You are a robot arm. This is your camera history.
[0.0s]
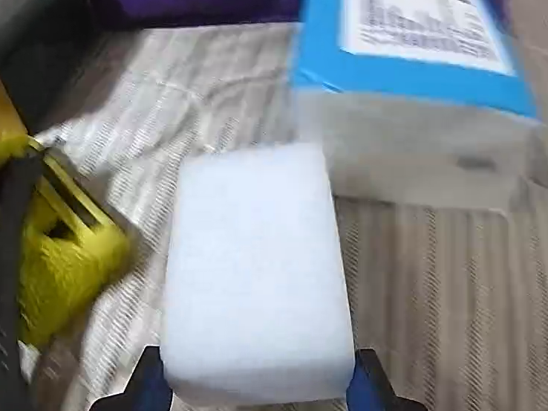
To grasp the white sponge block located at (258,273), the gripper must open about 4.9 cm.
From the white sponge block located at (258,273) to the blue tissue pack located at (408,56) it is 9.6 cm.
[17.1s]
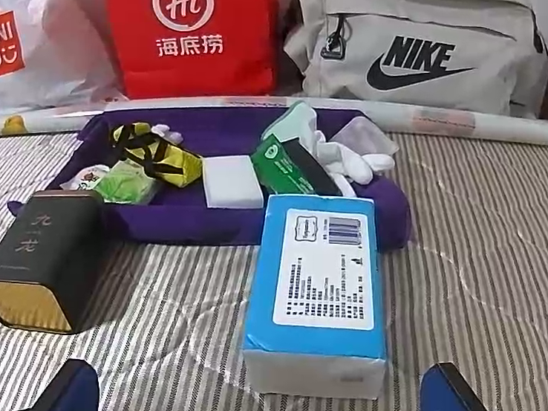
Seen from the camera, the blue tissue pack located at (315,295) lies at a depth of 30.1 cm.
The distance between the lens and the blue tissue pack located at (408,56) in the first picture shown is 14.8 cm.
